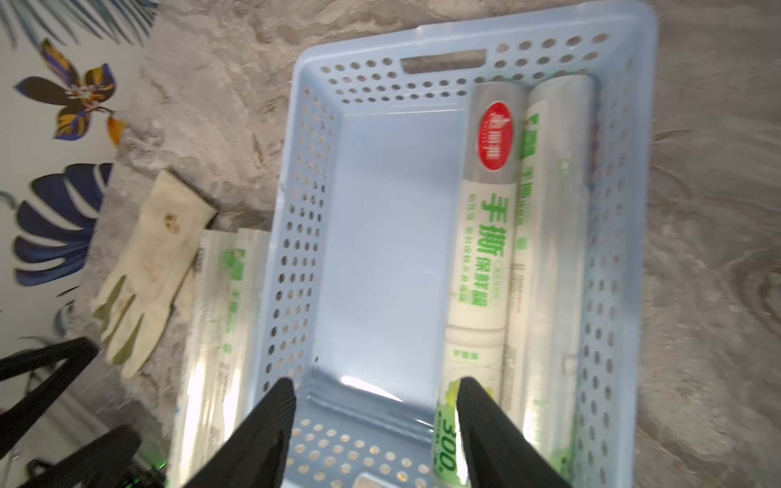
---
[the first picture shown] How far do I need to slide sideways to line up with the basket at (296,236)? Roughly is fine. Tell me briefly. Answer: Just about 8 cm to the left.
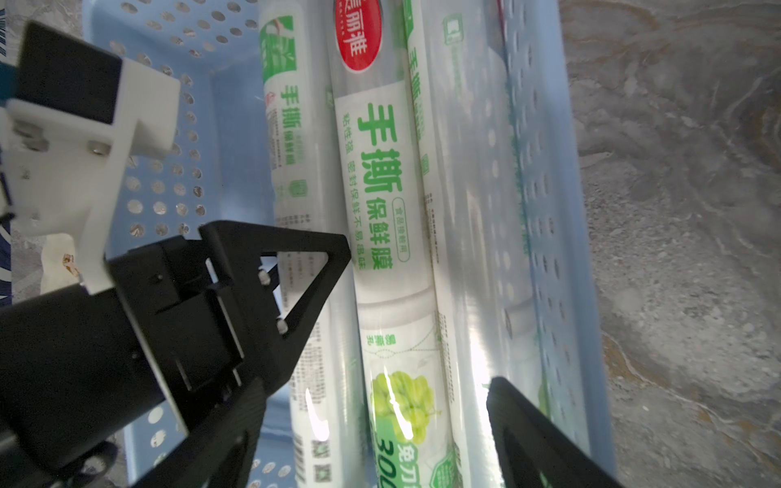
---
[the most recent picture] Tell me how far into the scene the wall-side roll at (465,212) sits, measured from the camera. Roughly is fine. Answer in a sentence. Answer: The depth is 13 cm.
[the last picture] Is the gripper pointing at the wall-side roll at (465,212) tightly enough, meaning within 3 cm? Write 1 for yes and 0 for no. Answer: 0
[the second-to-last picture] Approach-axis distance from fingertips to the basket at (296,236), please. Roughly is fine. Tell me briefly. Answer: About 17 cm.
